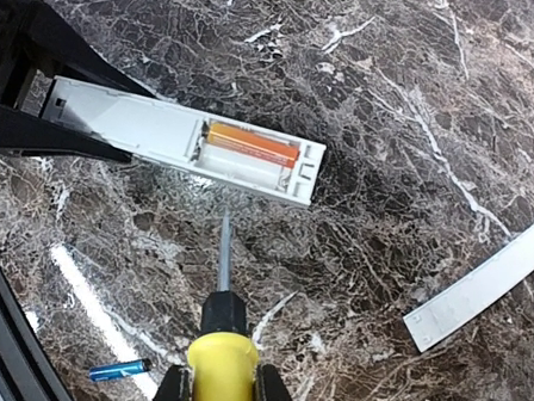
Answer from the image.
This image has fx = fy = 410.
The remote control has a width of 2.9 cm.
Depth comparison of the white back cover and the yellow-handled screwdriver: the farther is the white back cover.
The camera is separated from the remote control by 19.4 cm.
